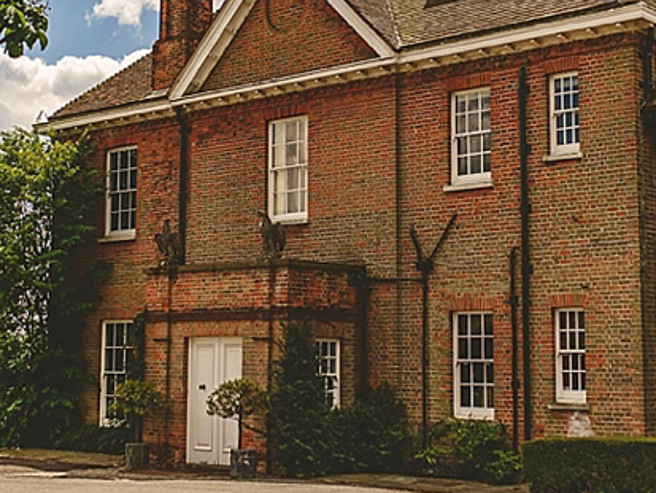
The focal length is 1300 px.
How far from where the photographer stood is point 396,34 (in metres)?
24.1

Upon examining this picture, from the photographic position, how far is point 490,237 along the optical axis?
2201cm

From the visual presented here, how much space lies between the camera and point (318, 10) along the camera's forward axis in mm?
24742

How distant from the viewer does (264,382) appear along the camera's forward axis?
72.3 ft

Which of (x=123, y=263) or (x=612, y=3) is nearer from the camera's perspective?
(x=612, y=3)

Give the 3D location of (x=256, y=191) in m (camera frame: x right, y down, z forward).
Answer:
(-1.40, -1.08, 25.57)

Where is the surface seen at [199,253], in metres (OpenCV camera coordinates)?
(-2.62, 0.14, 26.55)

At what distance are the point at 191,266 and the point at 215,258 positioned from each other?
252 cm

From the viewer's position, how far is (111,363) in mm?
28155

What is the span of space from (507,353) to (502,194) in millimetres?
2656

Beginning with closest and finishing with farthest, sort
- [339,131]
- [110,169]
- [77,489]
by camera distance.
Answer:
[77,489] < [339,131] < [110,169]

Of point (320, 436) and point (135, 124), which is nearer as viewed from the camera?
point (320, 436)

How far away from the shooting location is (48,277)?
28439 millimetres

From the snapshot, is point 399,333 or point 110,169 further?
point 110,169

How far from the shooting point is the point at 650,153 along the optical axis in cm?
2077

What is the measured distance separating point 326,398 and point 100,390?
298 inches

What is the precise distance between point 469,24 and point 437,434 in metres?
7.21

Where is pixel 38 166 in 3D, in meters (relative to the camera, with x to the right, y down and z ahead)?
(-6.27, -1.74, 28.28)

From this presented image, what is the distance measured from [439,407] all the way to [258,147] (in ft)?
21.6

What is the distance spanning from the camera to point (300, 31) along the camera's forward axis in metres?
25.0

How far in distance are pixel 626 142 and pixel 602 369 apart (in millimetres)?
3592

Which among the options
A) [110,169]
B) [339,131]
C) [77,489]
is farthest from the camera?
[110,169]

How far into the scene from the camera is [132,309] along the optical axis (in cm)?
2776
